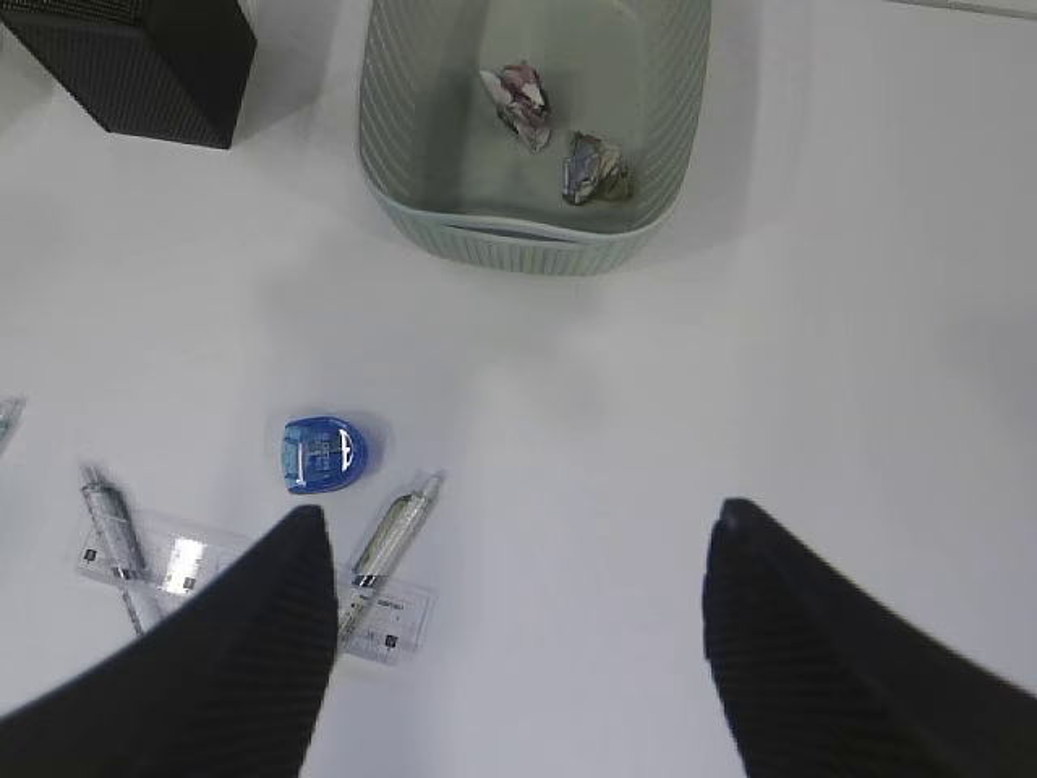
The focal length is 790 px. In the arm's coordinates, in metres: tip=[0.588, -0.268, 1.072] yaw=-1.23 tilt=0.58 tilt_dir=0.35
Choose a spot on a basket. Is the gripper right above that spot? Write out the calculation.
Basket: pixel (621, 64)
Spot straight below the gripper: (508, 491)
Offset right in the image ≈ 0.067 m
Offset up in the image ≈ 0.244 m
Image right, in the arm's axes = (cos(yaw), sin(yaw)) = (cos(-1.23), sin(-1.23)) = (0.334, -0.942)
Image up, in the arm's axes = (-sin(yaw), cos(yaw)) = (0.942, 0.334)
Move = offset right × image right + offset up × image up = 0.067 × (0.334, -0.942) + 0.244 × (0.942, 0.334) = (0.252, 0.018) m
Target = tip + move = (0.588, -0.268) + (0.252, 0.018) = (0.840, -0.250) m
Length of the move = √(0.252² + 0.018²) = 0.253 m
Lined up (within 0.02 m)? 0.253 ≥ 0.02, so no
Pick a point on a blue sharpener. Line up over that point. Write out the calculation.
Blue sharpener: pixel (321, 449)
Spot straight below the gripper: (508, 491)
Offset right in the image ≈ -0.092 m
Offset up in the image ≈ 0.022 m
Image right, in the arm's axes = (cos(yaw), sin(yaw)) = (cos(-1.23), sin(-1.23)) = (0.334, -0.942)
Image up, in the arm's axes = (-sin(yaw), cos(yaw)) = (0.942, 0.334)
Move = offset right × image right + offset up × image up = -0.092 × (0.334, -0.942) + 0.022 × (0.942, 0.334) = (-0.010, 0.094) m
Target = tip + move = (0.588, -0.268) + (-0.010, 0.094) = (0.578, -0.174) m
Length of the move = √((-0.010)² + 0.094²) = 0.095 m
Lined up already (within 0.02 m)? 0.095 ≥ 0.02, so no
